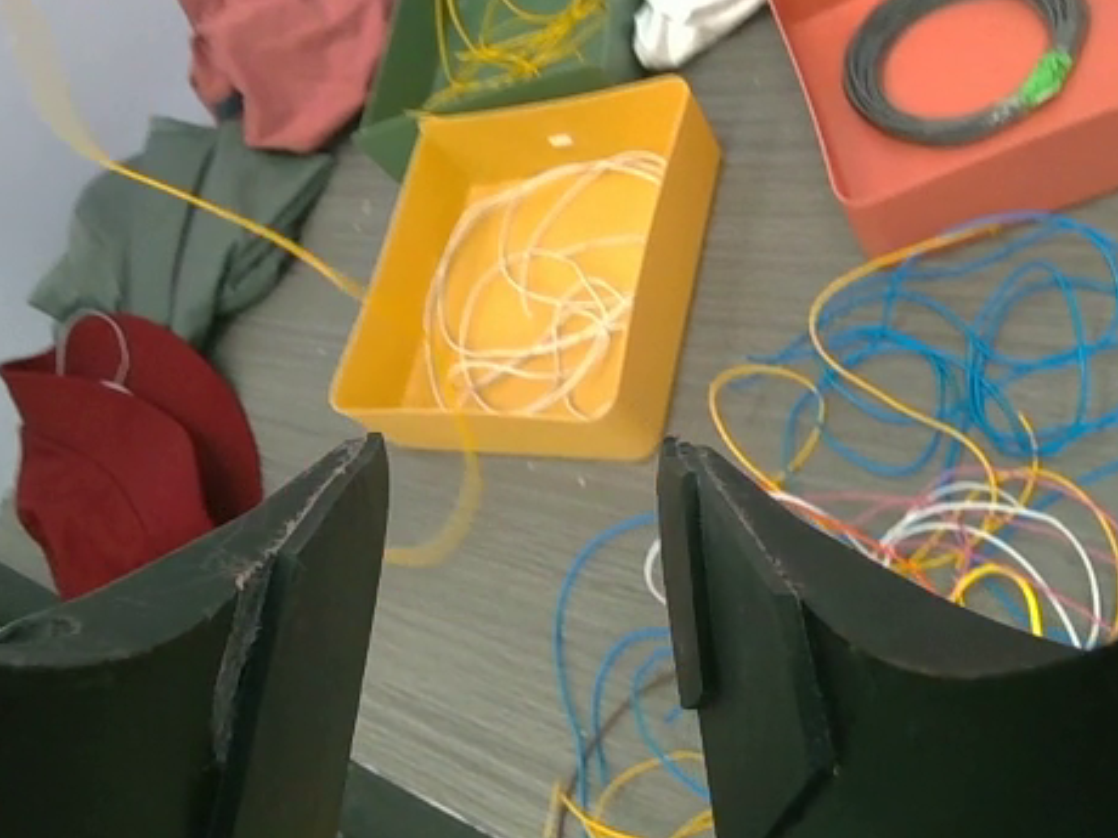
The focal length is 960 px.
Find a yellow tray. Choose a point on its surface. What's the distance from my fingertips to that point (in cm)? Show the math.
Where the fingertips would meet: at (522, 468), depth: about 14.9 cm
Yellow tray: at (480, 154), depth: about 60.7 cm
Forward = object depth - fingertip depth = 60.7 - 14.9 = 45.8 cm
Right of the fingertips: about -3.6 cm
Down from the fingertips: about -14.5 cm
Total distance = sqrt(forward^2 + right^2 + down^2) = sqrt(45.8^2 + (-3.6)^2 + (-14.5)^2) = 48.2 cm
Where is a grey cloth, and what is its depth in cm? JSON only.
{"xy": [144, 256], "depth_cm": 70.1}
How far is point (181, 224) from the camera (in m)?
0.700
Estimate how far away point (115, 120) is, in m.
0.856
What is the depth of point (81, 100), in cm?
82.8
